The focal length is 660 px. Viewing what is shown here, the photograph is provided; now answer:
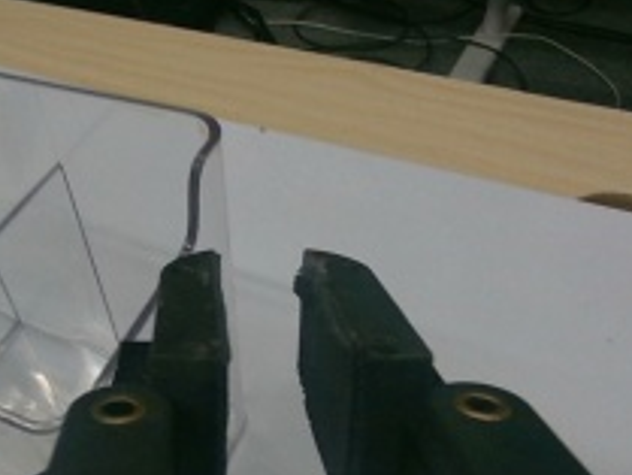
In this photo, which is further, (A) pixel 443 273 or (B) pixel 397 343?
(A) pixel 443 273

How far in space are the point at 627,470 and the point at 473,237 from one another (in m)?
0.088

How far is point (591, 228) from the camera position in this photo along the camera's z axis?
0.804 feet

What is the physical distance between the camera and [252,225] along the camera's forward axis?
0.243 meters

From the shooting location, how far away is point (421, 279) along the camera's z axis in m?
0.226

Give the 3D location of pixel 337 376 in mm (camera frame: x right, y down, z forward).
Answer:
(2, 18, 86)

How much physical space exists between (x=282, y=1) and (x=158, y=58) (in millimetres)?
1428

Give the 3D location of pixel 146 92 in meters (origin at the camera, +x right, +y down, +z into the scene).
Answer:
(-0.089, -0.076, 0.339)

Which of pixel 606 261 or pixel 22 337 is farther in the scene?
pixel 606 261

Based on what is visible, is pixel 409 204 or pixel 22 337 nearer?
pixel 22 337

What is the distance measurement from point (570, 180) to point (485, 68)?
1.220 metres

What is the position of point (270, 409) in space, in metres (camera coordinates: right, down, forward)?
(-0.014, 0.050, 0.189)

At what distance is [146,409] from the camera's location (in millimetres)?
63

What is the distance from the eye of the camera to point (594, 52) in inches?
60.30

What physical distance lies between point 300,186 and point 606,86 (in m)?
1.355

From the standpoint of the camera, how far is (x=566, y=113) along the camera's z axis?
329 mm

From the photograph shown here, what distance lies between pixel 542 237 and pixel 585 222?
17mm

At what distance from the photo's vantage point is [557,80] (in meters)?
1.464

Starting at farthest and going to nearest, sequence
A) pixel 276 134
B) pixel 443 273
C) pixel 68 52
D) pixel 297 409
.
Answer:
1. pixel 68 52
2. pixel 276 134
3. pixel 443 273
4. pixel 297 409

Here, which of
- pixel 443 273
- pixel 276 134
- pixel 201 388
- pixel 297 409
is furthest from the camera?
pixel 276 134

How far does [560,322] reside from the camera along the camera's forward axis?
216mm

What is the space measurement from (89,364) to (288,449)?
6.5cm

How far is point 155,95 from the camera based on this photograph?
1.100 ft
